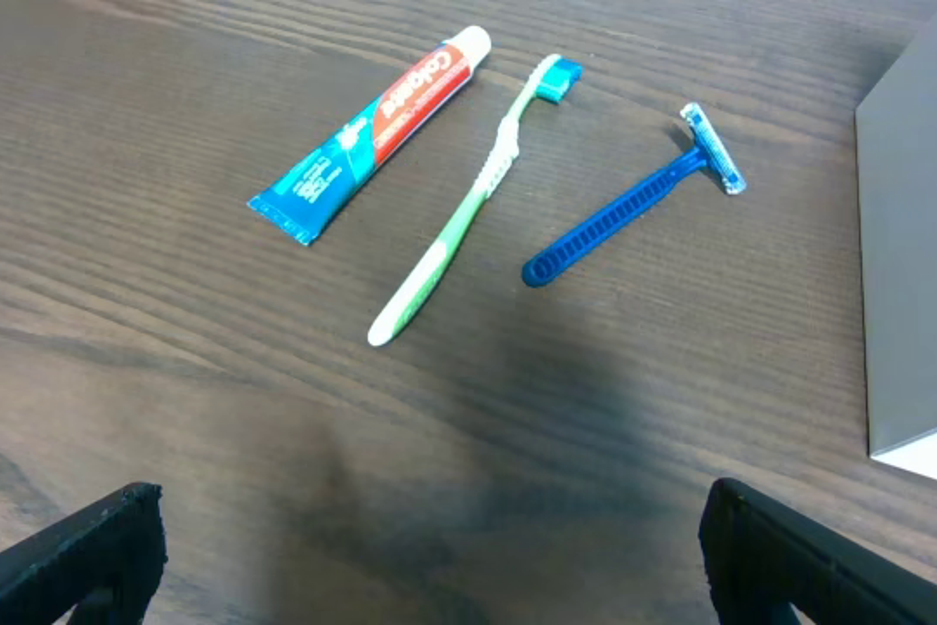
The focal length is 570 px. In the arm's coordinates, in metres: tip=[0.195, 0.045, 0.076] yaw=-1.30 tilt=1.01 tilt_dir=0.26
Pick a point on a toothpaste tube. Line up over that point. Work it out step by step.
Toothpaste tube: at (323, 181)
Spot straight below the gripper: (411, 577)
Gap right in the image ≈ -0.040 m
Gap up in the image ≈ 0.149 m
Image right, in the arm's axes = (cos(yaw), sin(yaw)) = (cos(-1.30), sin(-1.30)) = (0.267, -0.964)
Image up, in the arm's axes = (-sin(yaw), cos(yaw)) = (0.964, 0.267)
Move = gap right * image right + gap up * image up = -0.040 * (0.267, -0.964) + 0.149 * (0.964, 0.267) = (0.133, 0.078) m
Target = tip + move = (0.195, 0.045) + (0.133, 0.078) = (0.328, 0.123) m
Distance to move = sqrt(0.133^2 + 0.078^2) = 0.154 m
Lined up already (within 0.02 m)? 0.154 >= 0.02, so no
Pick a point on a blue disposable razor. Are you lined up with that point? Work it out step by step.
Blue disposable razor: at (559, 257)
Spot straight below the gripper: (411, 577)
Gap right in the image ≈ 0.057 m
Gap up in the image ≈ 0.117 m
Image right, in the arm's axes = (cos(yaw), sin(yaw)) = (cos(-1.30), sin(-1.30)) = (0.267, -0.964)
Image up, in the arm's axes = (-sin(yaw), cos(yaw)) = (0.964, 0.267)
Move = gap right * image right + gap up * image up = 0.057 * (0.267, -0.964) + 0.117 * (0.964, 0.267) = (0.128, -0.024) m
Target = tip + move = (0.195, 0.045) + (0.128, -0.024) = (0.323, 0.021) m
Distance to move = sqrt(0.128^2 + (-0.024)^2) = 0.130 m
Lined up (within 0.02 m)? 0.130 >= 0.02, so no
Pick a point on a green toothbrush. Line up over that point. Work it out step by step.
Green toothbrush: at (554, 75)
Spot straight below the gripper: (411, 577)
Gap right in the image ≈ 0.066 m
Gap up in the image ≈ 0.222 m
Image right, in the arm's axes = (cos(yaw), sin(yaw)) = (cos(-1.30), sin(-1.30)) = (0.267, -0.964)
Image up, in the arm's axes = (-sin(yaw), cos(yaw)) = (0.964, 0.267)
Move = gap right * image right + gap up * image up = 0.066 * (0.267, -0.964) + 0.222 * (0.964, 0.267) = (0.232, -0.004) m
Target = tip + move = (0.195, 0.045) + (0.232, -0.004) = (0.427, 0.041) m
Distance to move = sqrt(0.232^2 + (-0.004)^2) = 0.232 m
Lined up already (within 0.02 m)? 0.232 >= 0.02, so no
